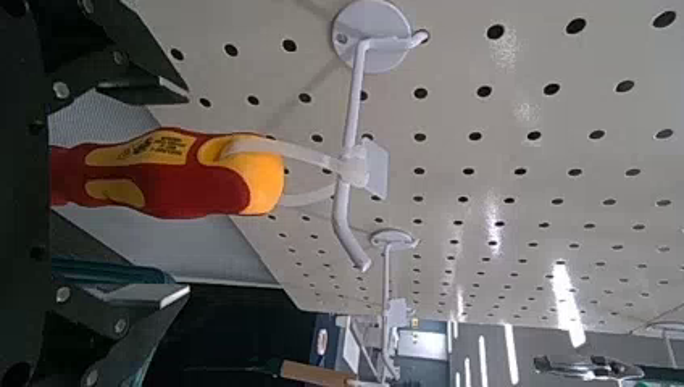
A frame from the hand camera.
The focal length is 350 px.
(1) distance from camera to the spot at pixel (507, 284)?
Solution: 13.1 inches
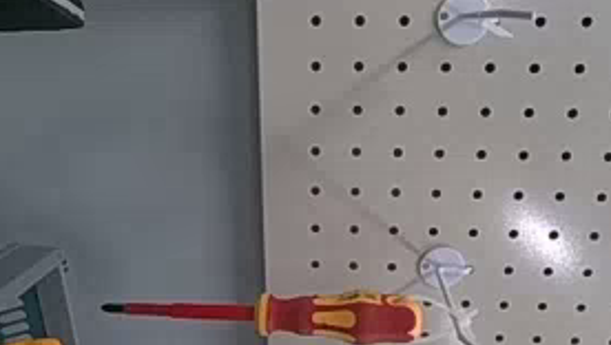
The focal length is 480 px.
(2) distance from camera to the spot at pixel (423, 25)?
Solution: 12.5 inches
